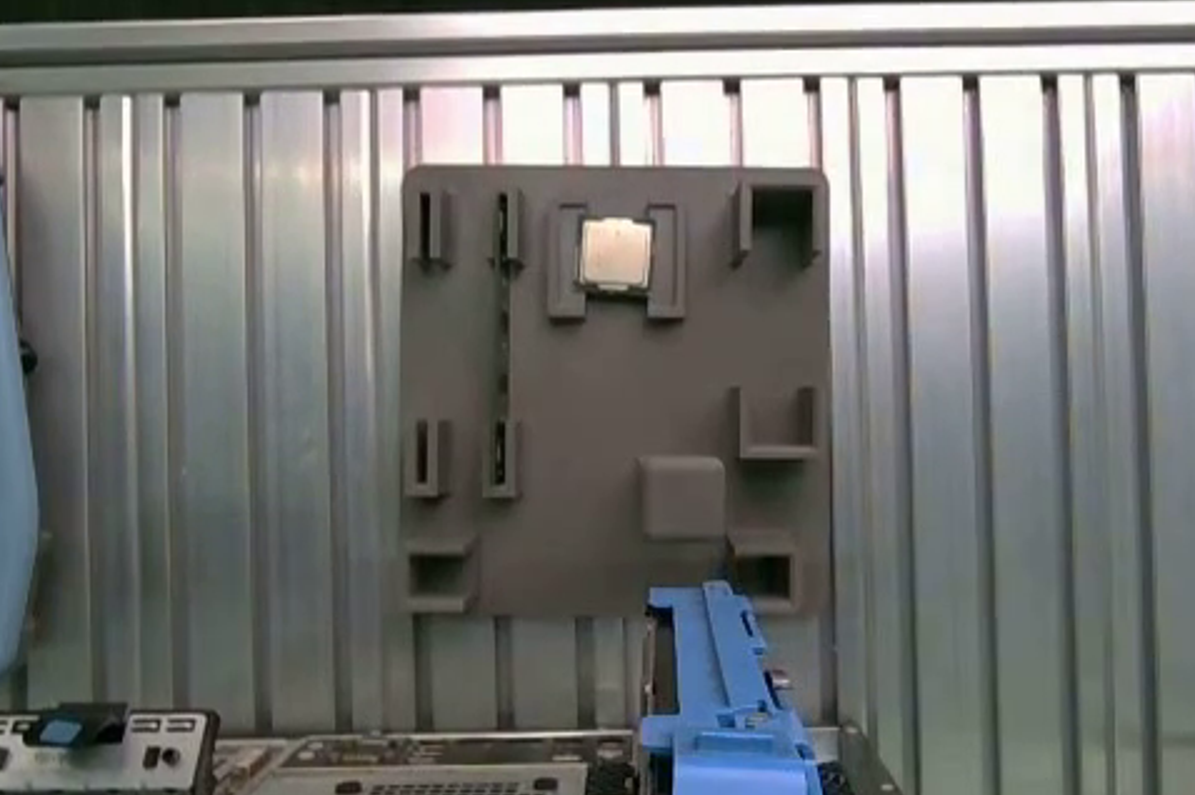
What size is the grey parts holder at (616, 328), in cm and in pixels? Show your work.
Actual size ≈ 21.3 cm
Edges: (616, 171), (616, 613)
Size in the image = 613 - 171 = 442 px
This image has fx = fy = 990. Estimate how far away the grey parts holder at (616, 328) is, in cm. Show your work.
Distance = focal length * actual size / size in the image = 990 * 21.3 / 442 = 47.7 cm
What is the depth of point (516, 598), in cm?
47.4
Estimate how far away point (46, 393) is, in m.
0.48
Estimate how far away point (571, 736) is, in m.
0.47
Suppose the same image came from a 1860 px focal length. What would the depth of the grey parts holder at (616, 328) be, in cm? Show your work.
Distance = focal length * actual size / size in the image = 1860 * 21.3 / 442 = 89.6 cm
